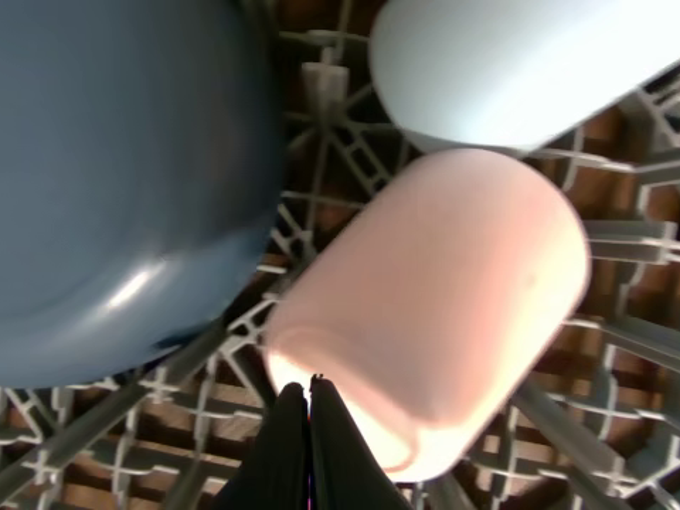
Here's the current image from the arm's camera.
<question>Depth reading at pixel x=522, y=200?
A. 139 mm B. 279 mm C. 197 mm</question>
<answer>A</answer>
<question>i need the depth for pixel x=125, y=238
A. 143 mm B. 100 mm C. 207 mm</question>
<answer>A</answer>
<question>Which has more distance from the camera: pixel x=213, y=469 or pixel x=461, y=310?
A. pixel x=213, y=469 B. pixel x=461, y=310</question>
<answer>A</answer>
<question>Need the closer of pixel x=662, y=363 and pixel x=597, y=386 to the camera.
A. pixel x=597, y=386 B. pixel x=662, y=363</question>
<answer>B</answer>
